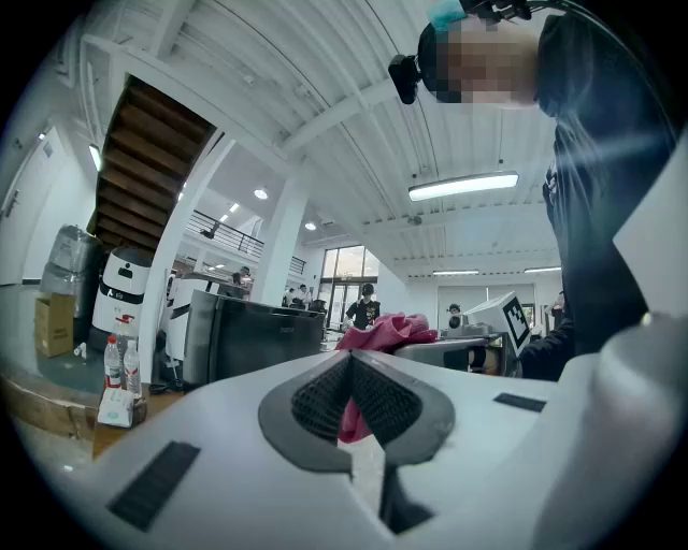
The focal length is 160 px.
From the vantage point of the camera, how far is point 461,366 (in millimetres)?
118

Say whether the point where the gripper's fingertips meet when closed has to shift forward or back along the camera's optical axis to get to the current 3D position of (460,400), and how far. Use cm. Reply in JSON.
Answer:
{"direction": "back", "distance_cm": 6.0}

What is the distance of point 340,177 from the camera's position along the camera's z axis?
2048mm

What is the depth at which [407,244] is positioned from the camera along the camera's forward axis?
3570 mm

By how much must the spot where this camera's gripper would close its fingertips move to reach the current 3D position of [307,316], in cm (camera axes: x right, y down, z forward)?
(-17.0, 13.0, 53.0)

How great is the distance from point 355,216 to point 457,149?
5.999ft

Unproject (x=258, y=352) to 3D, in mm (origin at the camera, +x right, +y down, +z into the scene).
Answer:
(-285, 261, 452)

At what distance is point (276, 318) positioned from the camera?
0.520 metres

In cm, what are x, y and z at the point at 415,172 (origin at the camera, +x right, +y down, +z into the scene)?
(83.2, -122.3, 174.9)

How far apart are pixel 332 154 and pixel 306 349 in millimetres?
2021

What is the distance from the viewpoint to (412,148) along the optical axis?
145.7 cm

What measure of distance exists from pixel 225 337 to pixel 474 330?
544 mm

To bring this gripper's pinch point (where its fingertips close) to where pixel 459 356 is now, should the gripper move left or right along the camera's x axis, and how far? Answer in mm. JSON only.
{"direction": "right", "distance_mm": 92}

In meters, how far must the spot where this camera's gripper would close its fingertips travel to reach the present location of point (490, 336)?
0.142

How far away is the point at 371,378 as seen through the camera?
8.4cm

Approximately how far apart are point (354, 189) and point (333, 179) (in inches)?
13.08

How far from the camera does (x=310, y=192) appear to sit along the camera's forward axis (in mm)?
1836

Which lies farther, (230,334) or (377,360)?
(230,334)

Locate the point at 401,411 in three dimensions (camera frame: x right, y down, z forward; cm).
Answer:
(2.6, 6.8, 6.2)

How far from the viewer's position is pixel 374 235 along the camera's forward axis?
3.217 meters

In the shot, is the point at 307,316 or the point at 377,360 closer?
the point at 377,360

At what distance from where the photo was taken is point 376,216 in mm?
2782

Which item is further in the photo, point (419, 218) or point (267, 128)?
point (419, 218)

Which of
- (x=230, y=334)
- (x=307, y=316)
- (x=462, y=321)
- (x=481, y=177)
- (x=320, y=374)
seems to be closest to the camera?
(x=320, y=374)

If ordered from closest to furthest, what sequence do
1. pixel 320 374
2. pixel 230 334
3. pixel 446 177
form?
pixel 320 374, pixel 230 334, pixel 446 177

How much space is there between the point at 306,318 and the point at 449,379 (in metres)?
0.624

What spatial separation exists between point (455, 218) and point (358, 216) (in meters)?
1.605
